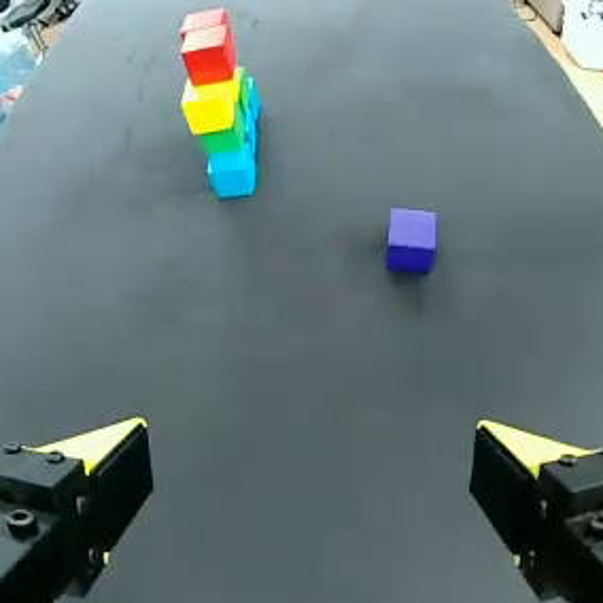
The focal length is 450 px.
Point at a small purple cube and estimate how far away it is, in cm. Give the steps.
Position in the image: (412, 228)
Endpoints: (409, 270), (415, 211)
Apparent size = √((415 - 409)² + (270 - 211)²) = 59 px
True size ≈ 3.9 cm
Distance from the camera = focal length · true size / apparent size = 450 · 3.9 / 59 = 29.7 cm
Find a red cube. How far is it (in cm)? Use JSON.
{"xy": [207, 52], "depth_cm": 26.6}
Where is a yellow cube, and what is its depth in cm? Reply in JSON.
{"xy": [211, 105], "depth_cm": 28.4}
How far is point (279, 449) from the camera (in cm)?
24.6
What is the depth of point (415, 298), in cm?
28.7
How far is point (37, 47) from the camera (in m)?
1.942
